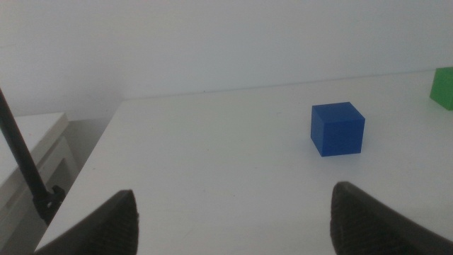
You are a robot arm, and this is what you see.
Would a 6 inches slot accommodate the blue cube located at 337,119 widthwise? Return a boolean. True
